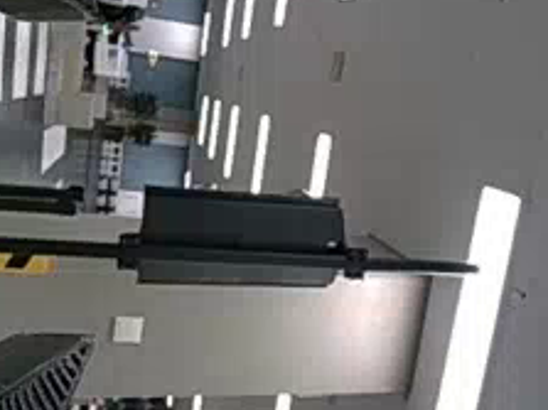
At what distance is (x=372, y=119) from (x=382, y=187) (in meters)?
0.53

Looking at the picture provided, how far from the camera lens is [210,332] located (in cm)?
257.8

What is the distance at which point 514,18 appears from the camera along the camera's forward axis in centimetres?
232.5

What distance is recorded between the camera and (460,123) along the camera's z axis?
2672 millimetres

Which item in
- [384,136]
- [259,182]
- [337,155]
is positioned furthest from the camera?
[259,182]

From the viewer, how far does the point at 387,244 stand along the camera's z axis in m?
3.33

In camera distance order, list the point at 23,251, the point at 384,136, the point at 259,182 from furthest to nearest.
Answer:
1. the point at 259,182
2. the point at 384,136
3. the point at 23,251

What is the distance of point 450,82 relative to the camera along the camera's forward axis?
9.108ft

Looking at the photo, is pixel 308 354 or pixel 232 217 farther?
pixel 308 354

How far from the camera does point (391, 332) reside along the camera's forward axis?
9.288 ft

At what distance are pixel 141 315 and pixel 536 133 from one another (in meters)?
1.90

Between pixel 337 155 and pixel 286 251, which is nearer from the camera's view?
pixel 286 251

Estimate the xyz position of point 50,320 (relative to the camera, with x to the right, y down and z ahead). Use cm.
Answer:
(-97.7, 50.4, 238.4)

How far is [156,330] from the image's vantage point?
98.89 inches

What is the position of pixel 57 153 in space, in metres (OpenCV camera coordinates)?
(-2.940, -0.711, 7.299)

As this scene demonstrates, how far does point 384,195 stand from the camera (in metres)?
3.42

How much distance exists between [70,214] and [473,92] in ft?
6.54

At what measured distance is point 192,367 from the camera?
8.531 feet

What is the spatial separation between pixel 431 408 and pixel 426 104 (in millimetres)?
1641

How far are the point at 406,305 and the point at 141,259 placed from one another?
163.2 cm

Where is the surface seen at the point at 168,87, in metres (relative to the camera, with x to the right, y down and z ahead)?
(-2.160, -2.431, 10.874)

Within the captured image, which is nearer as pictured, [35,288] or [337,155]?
[35,288]

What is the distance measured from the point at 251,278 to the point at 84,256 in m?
0.56
